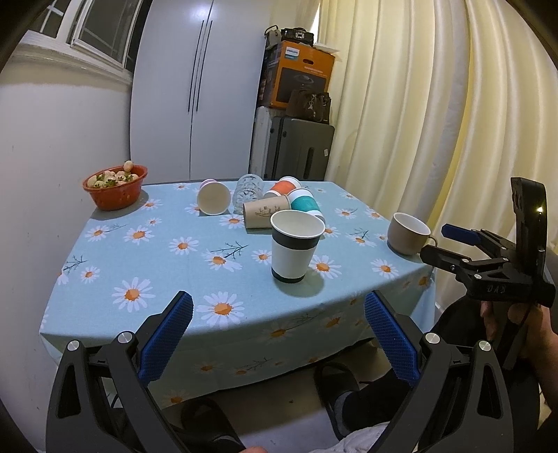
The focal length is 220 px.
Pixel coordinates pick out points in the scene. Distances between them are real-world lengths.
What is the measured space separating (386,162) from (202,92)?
1.385 meters

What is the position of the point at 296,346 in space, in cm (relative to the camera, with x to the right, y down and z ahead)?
(2.9, 19.6, 33.6)

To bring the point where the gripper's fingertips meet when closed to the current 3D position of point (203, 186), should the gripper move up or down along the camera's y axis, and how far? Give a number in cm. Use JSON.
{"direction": "up", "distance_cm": 13.3}

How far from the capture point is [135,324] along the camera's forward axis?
203mm

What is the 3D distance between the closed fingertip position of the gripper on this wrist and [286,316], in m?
0.159

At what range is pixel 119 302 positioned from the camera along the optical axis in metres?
0.222

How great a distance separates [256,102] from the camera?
4.961 ft

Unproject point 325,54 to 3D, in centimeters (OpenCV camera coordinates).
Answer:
(33.6, -133.7, 117.4)

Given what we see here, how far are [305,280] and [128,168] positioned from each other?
529 mm

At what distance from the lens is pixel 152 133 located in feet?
4.291

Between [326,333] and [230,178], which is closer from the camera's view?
[326,333]

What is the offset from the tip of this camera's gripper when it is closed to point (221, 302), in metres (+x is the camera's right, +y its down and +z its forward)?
(-0.077, 0.057, 0.137)

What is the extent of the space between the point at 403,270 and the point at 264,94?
1.591 meters

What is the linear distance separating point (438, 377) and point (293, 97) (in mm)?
1556

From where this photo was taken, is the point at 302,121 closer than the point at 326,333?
No

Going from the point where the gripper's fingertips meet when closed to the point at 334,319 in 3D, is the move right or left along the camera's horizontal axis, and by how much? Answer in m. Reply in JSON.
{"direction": "right", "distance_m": 0.091}

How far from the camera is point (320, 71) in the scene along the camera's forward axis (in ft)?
4.113

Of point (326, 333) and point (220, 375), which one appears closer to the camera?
point (220, 375)

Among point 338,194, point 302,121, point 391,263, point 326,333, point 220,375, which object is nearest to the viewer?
point 220,375

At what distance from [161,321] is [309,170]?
57.82 inches

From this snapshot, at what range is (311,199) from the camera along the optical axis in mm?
453

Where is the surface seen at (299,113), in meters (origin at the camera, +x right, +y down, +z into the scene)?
(0.130, -0.794, 1.270)

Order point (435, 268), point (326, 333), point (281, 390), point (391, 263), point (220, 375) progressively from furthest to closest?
point (281, 390) → point (435, 268) → point (391, 263) → point (326, 333) → point (220, 375)

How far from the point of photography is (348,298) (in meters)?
0.315

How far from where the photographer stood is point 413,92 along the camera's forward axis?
2.499 feet

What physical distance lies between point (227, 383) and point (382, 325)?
0.372m

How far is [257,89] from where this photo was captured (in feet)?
4.736
